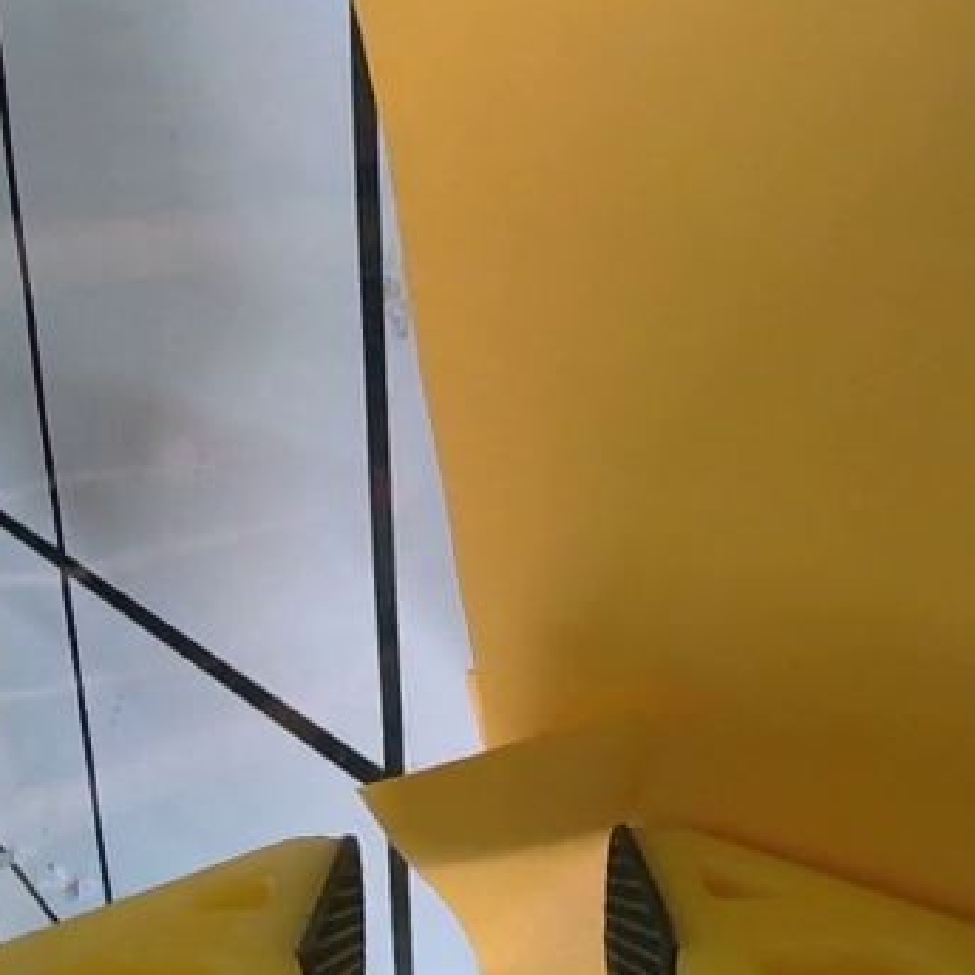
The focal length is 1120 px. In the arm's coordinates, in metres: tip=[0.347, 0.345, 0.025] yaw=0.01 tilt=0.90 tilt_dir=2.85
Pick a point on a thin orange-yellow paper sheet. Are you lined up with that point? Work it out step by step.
Thin orange-yellow paper sheet: pixel (877, 151)
Spot straight below the gripper: (546, 861)
Offset right in the picture ≈ 0.026 m
Offset up in the picture ≈ 0.058 m
Picture right, in the arm's axes = (cos(yaw), sin(yaw)) = (cos(0.01), sin(0.01)) = (1.000, 0.010)
Picture up, in the arm's axes = (-sin(yaw), cos(yaw)) = (-0.010, 1.000)
Move = offset right * picture right + offset up * picture up = 0.026 * (1.000, 0.010) + 0.058 * (-0.010, 1.000) = (0.025, 0.058) m
Goal = tip + move = (0.347, 0.345) + (0.025, 0.058) = (0.372, 0.403) m
Length of the move = sqrt(0.025^2 + 0.058^2) = 0.063 m
Lined up (within 0.02 m)? 0.063 >= 0.02, so no
